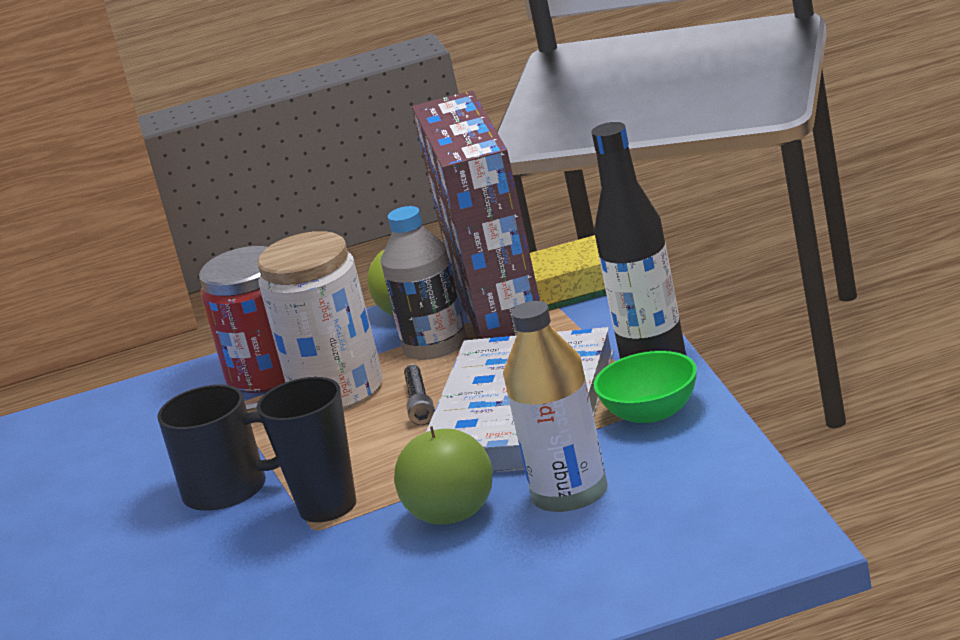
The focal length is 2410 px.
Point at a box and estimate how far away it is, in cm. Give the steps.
Pixel: (477, 211)
Endpoints: (451, 96), (508, 335)
Size in the image = √((508 − 451)² + (335 − 96)²) = 246 px
Real size ≈ 24.5 cm
Depth = focal length × real size / size in the image = 2410 × 24.5 / 246 = 240.0 cm
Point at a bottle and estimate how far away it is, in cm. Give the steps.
Pixel: (421, 288)
Endpoints: (402, 207), (437, 357)
Size in the image = √((437 − 402)² + (357 − 207)²) = 154 px
Real size ≈ 14.7 cm
Depth = focal length × real size / size in the image = 2410 × 14.7 / 154 = 230.0 cm
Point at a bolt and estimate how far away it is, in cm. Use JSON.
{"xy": [417, 397], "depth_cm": 216.9}
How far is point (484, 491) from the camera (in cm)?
198.7
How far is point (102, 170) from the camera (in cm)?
389.9
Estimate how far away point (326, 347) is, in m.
2.198
